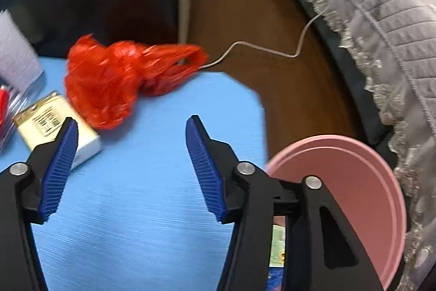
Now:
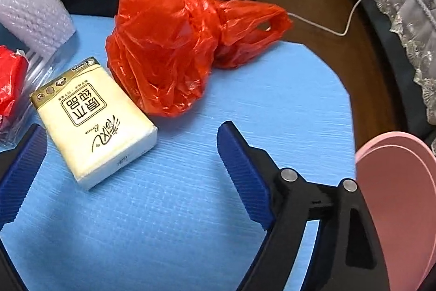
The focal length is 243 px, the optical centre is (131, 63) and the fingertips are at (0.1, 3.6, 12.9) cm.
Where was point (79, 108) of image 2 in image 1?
[46, 125]
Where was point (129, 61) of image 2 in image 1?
[78, 92]
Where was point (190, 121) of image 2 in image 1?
[124, 132]
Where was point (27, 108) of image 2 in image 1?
[10, 127]
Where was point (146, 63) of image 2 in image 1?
[88, 93]
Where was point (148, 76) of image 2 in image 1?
[90, 102]
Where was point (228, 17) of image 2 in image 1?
[149, 59]
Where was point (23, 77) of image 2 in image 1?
[6, 105]
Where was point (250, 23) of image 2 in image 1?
[168, 61]
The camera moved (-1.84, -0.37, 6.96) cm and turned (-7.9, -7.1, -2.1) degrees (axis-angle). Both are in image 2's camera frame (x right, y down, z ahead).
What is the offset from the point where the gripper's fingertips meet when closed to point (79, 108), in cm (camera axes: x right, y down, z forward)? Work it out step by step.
Same point in image 1: (46, 125)
Lens distortion: too large to triangulate
Estimated depth ≈ 14.1 cm
Right of the camera = (x - centre x) · depth / focal length = (79 - 131) · 14.1 / 243 = -3.0 cm
Down from the camera = (y - centre y) · depth / focal length = (108 - 63) · 14.1 / 243 = 2.6 cm
From the fingertips = (right, down, depth) - fingertips = (-3.0, 2.6, 14.1) - (0.1, 3.6, 12.9) = (-3.1, -1.0, 1.2) cm
Between the fingers? maybe
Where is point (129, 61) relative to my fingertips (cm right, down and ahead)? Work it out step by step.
Same point in image 1: (78, 92)
Lens distortion: too large to triangulate
Estimated depth ≈ 13.1 cm
Right of the camera = (x - centre x) · depth / focal length = (129 - 131) · 13.1 / 243 = -0.1 cm
Down from the camera = (y - centre y) · depth / focal length = (61 - 63) · 13.1 / 243 = -0.1 cm
From the fingertips = (right, down, depth) - fingertips = (-0.1, -0.1, 13.1) - (0.1, 3.6, 12.9) = (-0.2, -3.7, 0.2) cm
Between the fingers? no
